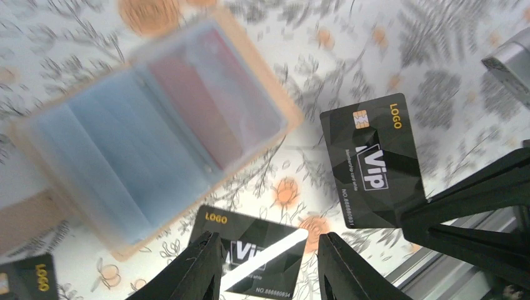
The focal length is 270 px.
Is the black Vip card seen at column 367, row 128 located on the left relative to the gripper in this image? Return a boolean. false
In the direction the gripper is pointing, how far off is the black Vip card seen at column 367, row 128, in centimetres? 9.2
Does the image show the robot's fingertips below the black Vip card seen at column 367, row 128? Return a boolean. true
